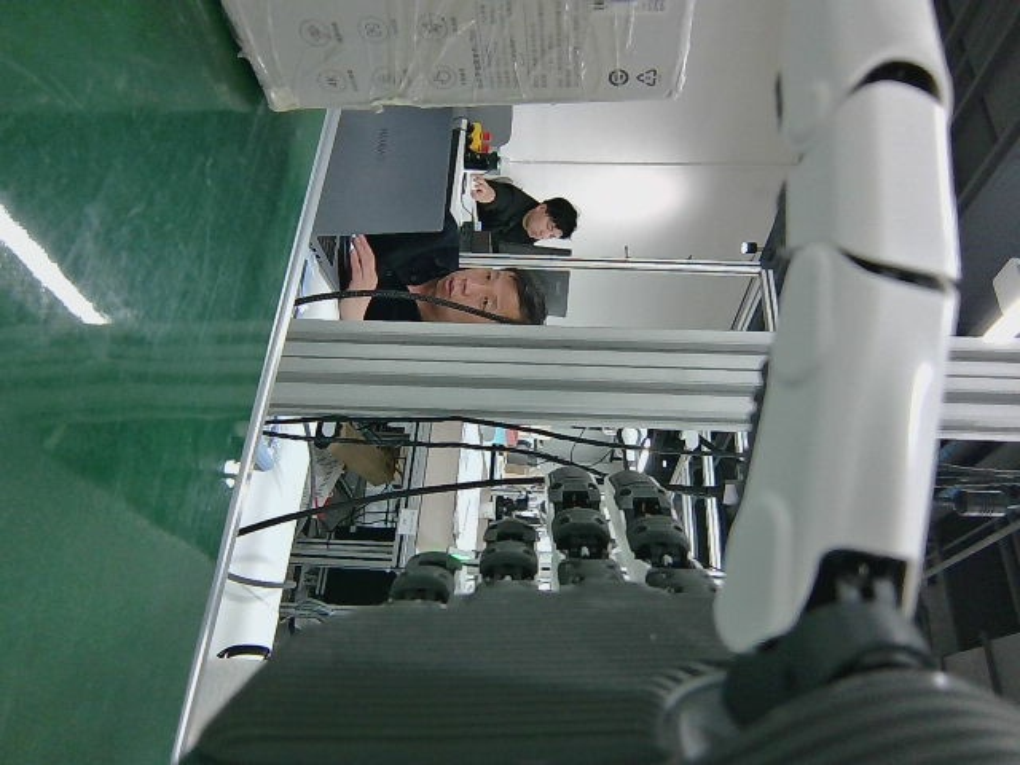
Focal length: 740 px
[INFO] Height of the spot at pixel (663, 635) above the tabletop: 13.3cm
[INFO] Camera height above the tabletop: 11.9cm
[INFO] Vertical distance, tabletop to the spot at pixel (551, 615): 12.0cm
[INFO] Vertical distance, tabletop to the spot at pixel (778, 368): 14.3cm
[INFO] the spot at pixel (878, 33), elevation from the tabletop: 15.4cm
